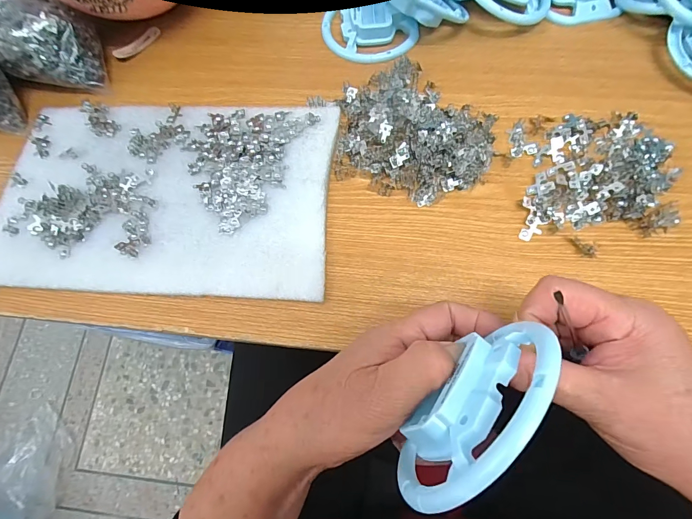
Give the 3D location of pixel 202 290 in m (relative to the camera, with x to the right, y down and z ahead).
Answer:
(-0.117, 0.026, 0.290)

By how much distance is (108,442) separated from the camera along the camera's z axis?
1013 mm

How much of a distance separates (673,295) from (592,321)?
0.146 meters

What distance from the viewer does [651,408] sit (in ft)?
0.542

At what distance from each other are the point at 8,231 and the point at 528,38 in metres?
0.525

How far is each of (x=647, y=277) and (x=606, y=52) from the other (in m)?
0.230

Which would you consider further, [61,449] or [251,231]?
[61,449]

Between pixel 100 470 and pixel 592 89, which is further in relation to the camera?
pixel 100 470

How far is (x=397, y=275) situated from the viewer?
285 mm

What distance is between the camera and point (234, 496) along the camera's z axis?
0.192 meters

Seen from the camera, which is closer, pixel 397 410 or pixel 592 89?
pixel 397 410

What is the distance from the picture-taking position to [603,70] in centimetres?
33.9

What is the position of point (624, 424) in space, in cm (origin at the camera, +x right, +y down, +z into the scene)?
(13.2, 7.8, 16.9)

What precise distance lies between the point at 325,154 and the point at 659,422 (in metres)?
0.282

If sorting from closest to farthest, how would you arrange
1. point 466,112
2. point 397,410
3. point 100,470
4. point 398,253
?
1. point 397,410
2. point 398,253
3. point 466,112
4. point 100,470

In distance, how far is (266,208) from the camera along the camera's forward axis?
30.6 centimetres

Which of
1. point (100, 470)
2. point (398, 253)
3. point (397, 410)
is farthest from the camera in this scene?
point (100, 470)

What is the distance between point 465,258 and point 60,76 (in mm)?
430

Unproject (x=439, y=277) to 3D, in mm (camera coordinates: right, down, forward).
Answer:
(74, 14, 282)

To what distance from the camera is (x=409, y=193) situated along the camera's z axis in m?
0.305

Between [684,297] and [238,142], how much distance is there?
0.383 m

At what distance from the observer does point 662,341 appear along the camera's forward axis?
0.554 feet

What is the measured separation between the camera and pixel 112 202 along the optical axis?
318 millimetres
